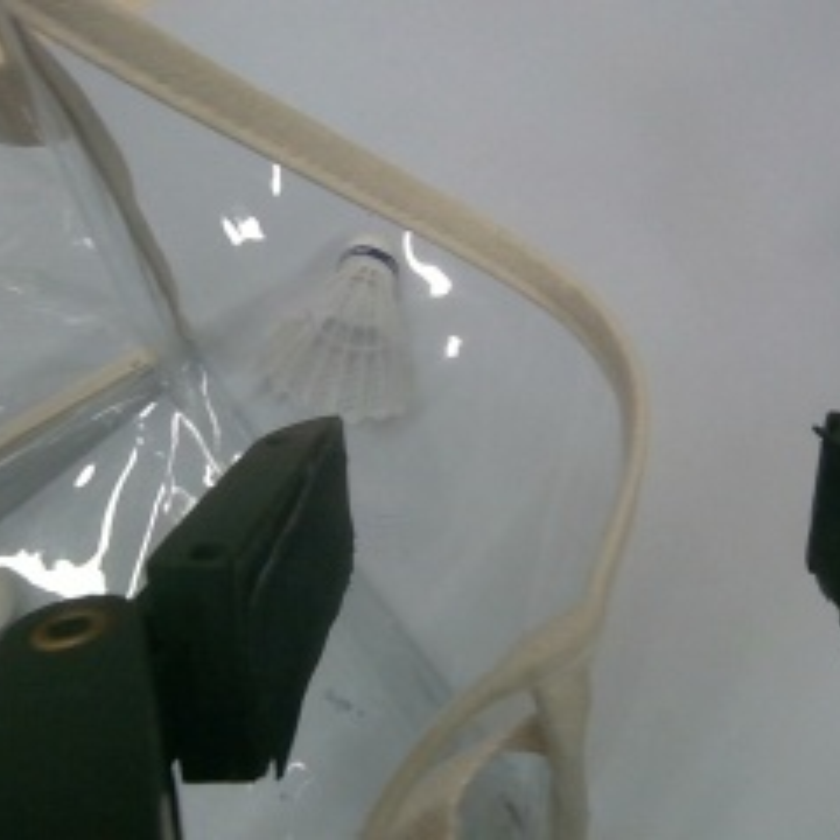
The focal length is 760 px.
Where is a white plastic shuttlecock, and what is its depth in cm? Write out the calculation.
Pixel: (334, 369)
Edge pixels: (266, 341), (402, 324)
Apparent size = √((402 − 266)² + (341 − 324)²) = 137 px
Actual size ≈ 5.9 cm
Depth = focal length × actual size ÷ apparent size = 760 × 5.9 ÷ 137 = 32.7 cm
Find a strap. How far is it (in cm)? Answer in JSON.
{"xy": [106, 36], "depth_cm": 12.5}
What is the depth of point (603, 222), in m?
0.396
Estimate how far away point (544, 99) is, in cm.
40.9
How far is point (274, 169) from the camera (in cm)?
34.9
